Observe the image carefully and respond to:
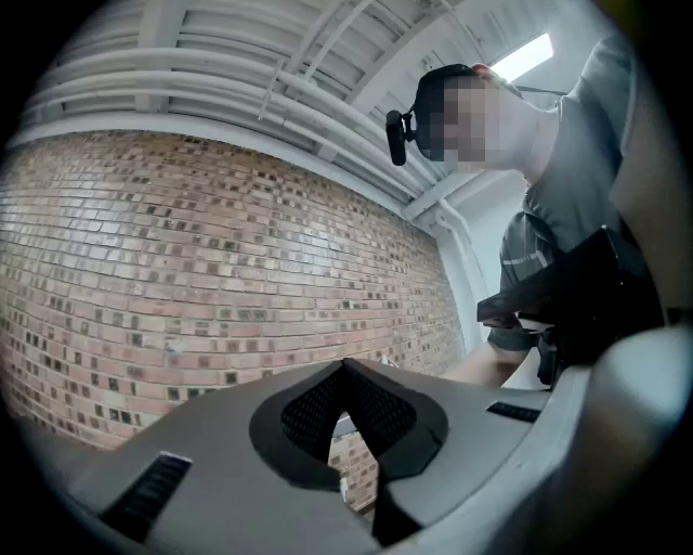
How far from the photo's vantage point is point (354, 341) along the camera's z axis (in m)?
0.905

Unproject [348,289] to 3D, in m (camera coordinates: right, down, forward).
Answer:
(0.008, 0.108, 1.023)

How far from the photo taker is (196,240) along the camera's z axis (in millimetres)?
589

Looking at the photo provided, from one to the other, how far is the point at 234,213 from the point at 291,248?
0.372m

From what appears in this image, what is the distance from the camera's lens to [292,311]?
0.763m

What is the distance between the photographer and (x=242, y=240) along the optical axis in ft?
2.389

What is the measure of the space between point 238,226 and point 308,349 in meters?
0.717

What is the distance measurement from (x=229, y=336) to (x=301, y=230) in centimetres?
69.7

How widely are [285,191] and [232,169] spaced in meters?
0.381

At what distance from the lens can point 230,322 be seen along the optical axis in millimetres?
573

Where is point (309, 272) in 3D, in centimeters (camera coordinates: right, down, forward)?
(-21.1, -0.1, 89.9)

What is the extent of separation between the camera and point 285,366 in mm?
640

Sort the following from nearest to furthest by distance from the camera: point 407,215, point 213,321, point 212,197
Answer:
point 213,321
point 212,197
point 407,215

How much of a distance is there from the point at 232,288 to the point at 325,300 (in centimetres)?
47.3

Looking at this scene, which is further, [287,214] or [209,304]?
[287,214]

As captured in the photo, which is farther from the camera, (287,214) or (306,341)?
(287,214)

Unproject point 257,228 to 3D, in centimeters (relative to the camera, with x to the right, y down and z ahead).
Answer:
(-48.1, -24.0, 79.9)

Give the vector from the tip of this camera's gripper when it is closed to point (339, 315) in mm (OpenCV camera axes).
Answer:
(-50, 193, 804)

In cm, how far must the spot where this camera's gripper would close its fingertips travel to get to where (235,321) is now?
68.8

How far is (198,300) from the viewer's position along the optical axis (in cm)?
52.2

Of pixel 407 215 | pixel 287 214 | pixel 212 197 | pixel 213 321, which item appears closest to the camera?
pixel 213 321

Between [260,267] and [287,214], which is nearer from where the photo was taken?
[260,267]

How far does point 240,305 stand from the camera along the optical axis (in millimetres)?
628

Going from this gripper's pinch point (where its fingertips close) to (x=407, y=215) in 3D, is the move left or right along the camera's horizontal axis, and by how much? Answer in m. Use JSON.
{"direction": "right", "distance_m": 0.821}

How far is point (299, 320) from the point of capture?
76.6 cm

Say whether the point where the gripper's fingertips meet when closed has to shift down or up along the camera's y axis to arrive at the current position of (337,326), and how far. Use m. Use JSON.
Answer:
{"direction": "down", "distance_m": 0.246}

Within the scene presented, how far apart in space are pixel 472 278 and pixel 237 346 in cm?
269.0
